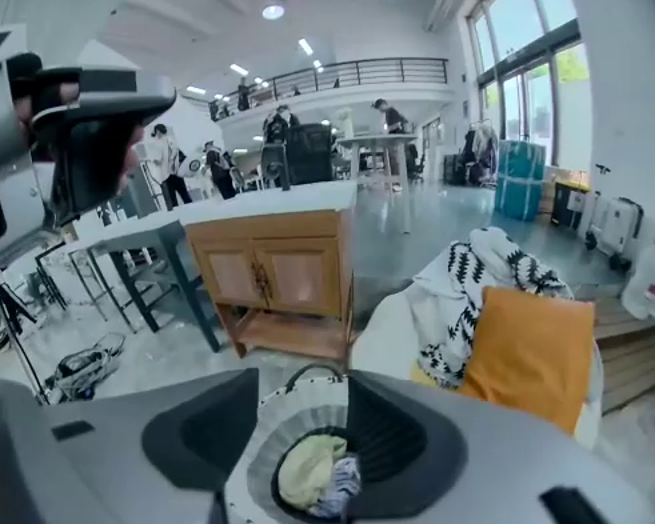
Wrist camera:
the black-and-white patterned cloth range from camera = 65.3 cm
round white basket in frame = True
